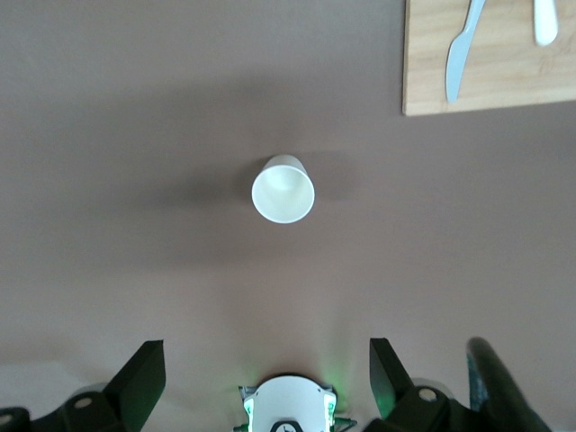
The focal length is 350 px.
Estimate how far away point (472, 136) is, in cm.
47.0
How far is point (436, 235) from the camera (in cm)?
54.0
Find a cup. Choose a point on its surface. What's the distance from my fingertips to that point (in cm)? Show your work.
Where the fingertips would meet: pixel (267, 344), depth ≈ 16.4 cm
Cup: pixel (283, 188), depth ≈ 48.1 cm
Forward = object depth - fingertip depth = 48.1 - 16.4 = 31.7 cm
Right of the fingertips ≈ 0.1 cm
Down from the fingertips ≈ -10.0 cm
Total distance = √(forward² + right² + down²) = √(31.7² + 0.1² + (-10.0)²) = 33.2 cm
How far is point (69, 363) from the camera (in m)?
0.67
